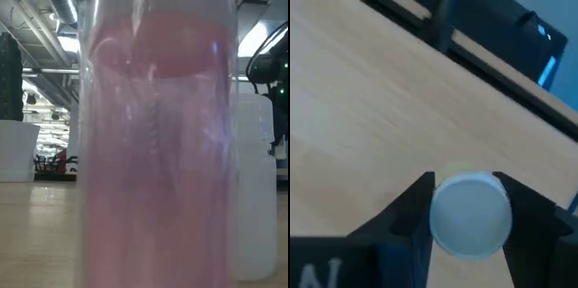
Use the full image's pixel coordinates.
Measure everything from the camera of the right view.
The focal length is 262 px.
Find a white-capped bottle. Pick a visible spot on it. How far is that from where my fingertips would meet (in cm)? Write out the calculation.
Where the fingertips would meet: at (459, 187), depth ≈ 10.9 cm
White-capped bottle: at (472, 215), depth ≈ 7.8 cm
Forward = object depth - fingertip depth = 7.8 - 10.9 = -3.1 cm
Right of the fingertips ≈ 0.1 cm
Down from the fingertips ≈ 0.3 cm
Straight-line distance = sqrt(forward^2 + right^2 + down^2) = sqrt((-3.1)^2 + 0.1^2 + 0.3^2) = 3.1 cm
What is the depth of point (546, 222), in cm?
6.7
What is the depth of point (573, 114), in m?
0.215
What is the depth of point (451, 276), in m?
0.173
